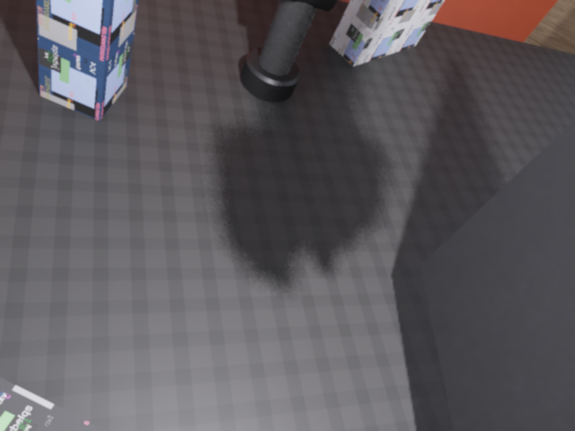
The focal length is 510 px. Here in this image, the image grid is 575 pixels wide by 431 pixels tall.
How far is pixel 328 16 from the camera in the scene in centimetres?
86.4

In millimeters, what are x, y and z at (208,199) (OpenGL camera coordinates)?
(-85, 17, -550)

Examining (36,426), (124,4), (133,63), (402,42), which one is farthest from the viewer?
(402,42)

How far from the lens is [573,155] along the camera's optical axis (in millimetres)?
346

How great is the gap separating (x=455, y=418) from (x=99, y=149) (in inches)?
16.77

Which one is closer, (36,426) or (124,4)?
(36,426)

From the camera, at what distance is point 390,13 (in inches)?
29.34

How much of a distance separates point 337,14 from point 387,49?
0.374ft

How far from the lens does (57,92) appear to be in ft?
1.779

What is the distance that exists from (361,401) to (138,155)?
1.114 ft

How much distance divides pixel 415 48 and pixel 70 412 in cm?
79.0

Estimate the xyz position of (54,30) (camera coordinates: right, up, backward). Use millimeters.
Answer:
(-221, 176, -485)

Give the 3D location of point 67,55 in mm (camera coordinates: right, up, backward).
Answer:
(-216, 158, -503)

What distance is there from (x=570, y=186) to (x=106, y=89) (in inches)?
17.42

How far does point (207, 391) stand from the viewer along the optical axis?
43.2 centimetres

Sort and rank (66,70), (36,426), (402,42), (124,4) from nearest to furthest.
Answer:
1. (36,426)
2. (124,4)
3. (66,70)
4. (402,42)

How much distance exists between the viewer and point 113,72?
0.538 metres

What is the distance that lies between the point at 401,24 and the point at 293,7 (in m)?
0.278

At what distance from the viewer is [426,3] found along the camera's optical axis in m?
0.800

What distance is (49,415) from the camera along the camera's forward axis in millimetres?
372

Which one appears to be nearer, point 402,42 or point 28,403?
point 28,403

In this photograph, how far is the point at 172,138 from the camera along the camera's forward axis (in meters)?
0.583

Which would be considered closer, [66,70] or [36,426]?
[36,426]
